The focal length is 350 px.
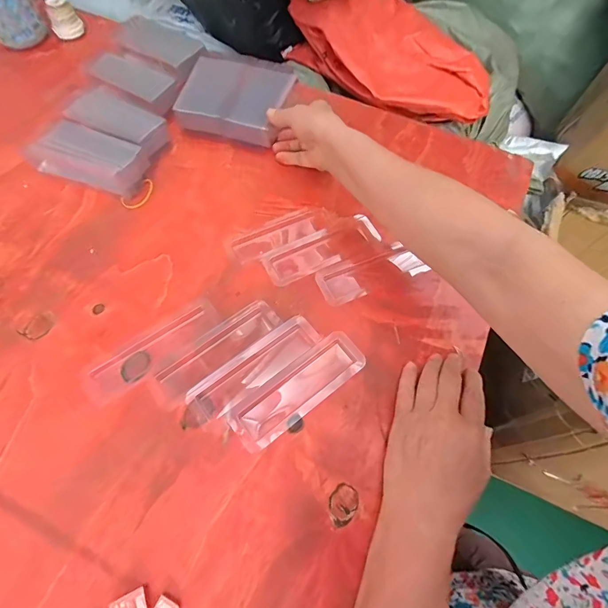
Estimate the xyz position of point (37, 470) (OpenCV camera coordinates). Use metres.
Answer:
(-0.229, 0.143, 0.302)

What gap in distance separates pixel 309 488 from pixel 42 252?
380 millimetres

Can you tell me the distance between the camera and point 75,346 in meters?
0.354

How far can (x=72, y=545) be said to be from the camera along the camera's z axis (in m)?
0.277

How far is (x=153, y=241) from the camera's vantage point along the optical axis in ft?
1.349

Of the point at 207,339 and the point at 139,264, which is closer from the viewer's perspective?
the point at 207,339

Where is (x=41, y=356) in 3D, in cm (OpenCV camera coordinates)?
(-25.9, 5.1, 34.6)

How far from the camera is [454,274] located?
12.20 inches

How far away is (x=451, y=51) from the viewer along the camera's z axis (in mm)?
671

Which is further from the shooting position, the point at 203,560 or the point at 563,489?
the point at 563,489

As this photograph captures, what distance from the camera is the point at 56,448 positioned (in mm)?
313

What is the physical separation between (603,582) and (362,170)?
349 millimetres

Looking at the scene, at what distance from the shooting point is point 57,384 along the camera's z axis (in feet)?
1.107

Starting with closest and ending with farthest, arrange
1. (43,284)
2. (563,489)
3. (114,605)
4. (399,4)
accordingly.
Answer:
(114,605) < (43,284) < (563,489) < (399,4)

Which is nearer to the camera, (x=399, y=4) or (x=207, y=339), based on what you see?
(x=207, y=339)

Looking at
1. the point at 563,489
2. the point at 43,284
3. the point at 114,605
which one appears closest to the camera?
the point at 114,605

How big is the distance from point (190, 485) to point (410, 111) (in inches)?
24.88

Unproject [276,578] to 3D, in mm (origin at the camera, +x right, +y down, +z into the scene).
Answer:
(-22, 217, 278)

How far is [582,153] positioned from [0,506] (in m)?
1.145

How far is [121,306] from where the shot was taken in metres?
0.374

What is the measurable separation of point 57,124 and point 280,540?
518 millimetres

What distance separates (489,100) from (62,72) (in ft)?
2.421

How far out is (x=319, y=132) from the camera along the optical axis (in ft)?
1.241
